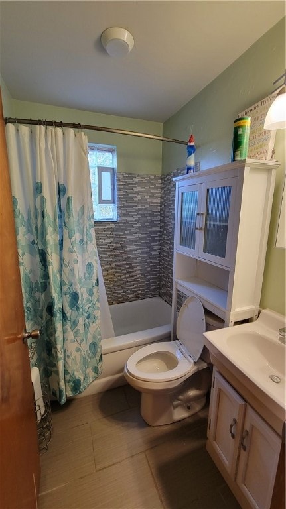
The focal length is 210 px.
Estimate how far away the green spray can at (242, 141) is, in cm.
108.1
